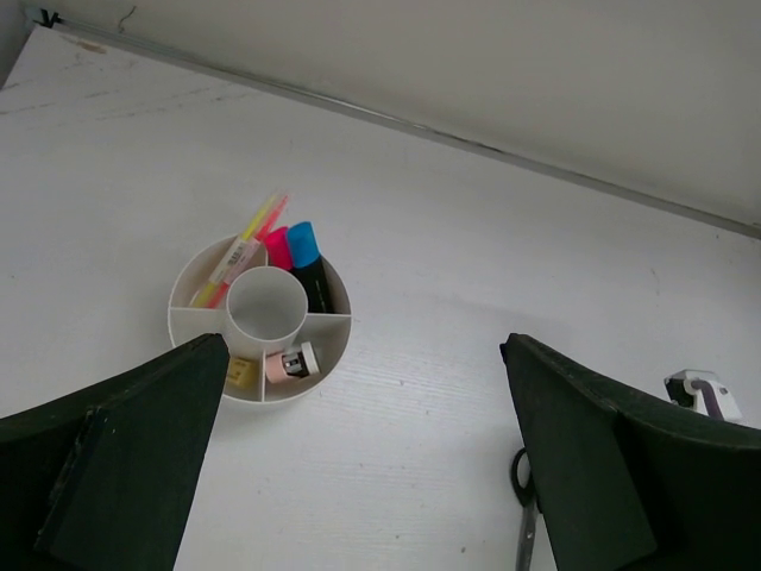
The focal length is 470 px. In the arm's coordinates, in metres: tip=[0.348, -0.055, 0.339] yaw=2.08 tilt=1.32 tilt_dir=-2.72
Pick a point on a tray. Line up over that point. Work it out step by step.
Tray: at (190, 286)
Spot straight below the gripper: (268, 443)
Gap right in the image ~ -0.082 m
Gap up in the image ~ 0.117 m
Image right, in the arm's axes = (cos(yaw), sin(yaw)) = (cos(2.08), sin(2.08)) = (-0.487, 0.873)
Image up, in the arm's axes = (-sin(yaw), cos(yaw)) = (-0.873, -0.487)
Move = gap right * image right + gap up * image up = -0.082 * (-0.487, 0.873) + 0.117 * (-0.873, -0.487) = (-0.062, -0.129) m
Target = tip + move = (0.348, -0.055) + (-0.062, -0.129) = (0.286, -0.184) m
Distance to move = sqrt((-0.062)**2 + (-0.129)**2) = 0.143 m
Lined up to begin with (within 0.02 m)? 0.143 >= 0.02, so no
